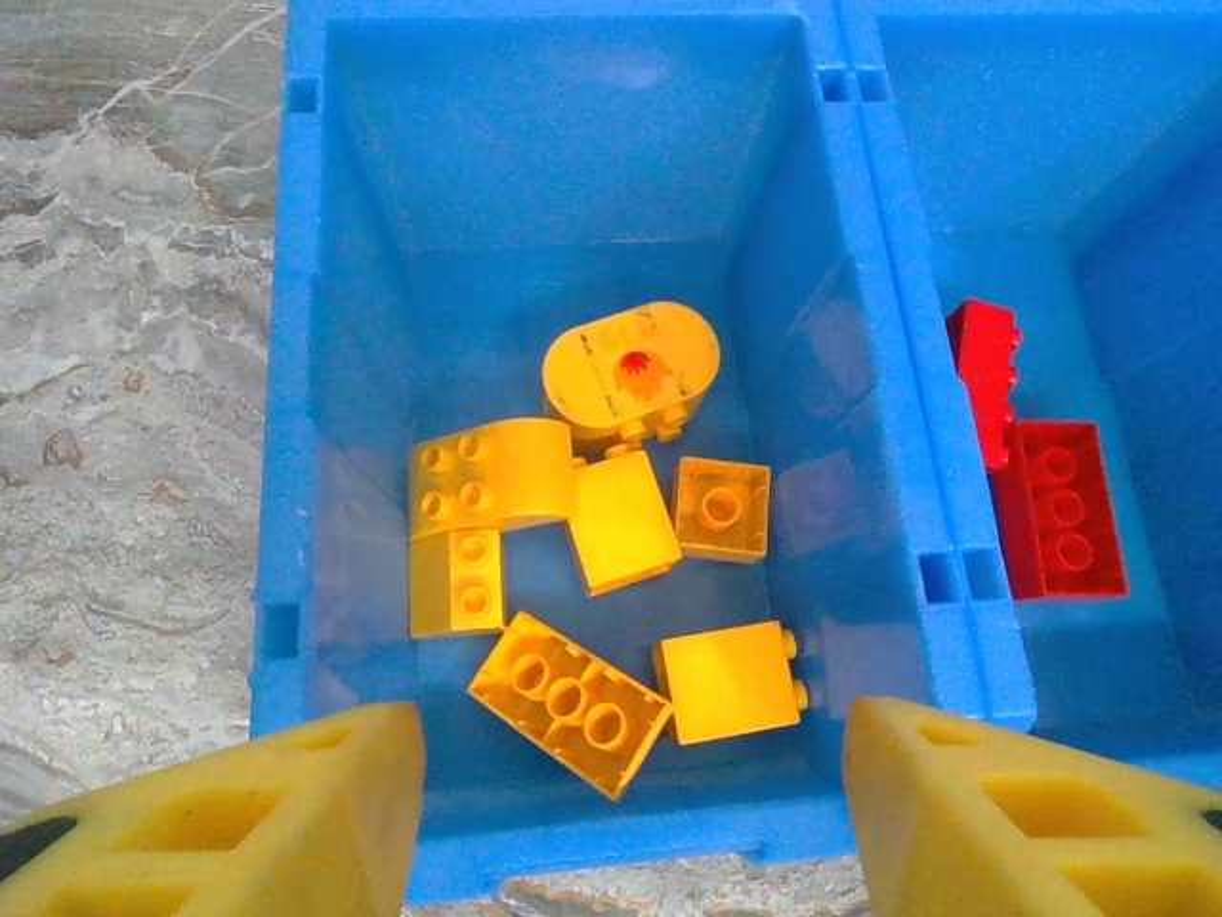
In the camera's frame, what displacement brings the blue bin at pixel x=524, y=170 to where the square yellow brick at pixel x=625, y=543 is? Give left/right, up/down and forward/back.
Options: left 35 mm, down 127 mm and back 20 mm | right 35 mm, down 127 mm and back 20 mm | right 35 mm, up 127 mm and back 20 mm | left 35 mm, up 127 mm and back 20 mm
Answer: right 35 mm, down 127 mm and back 20 mm
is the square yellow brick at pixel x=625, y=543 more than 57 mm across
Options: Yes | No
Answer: No
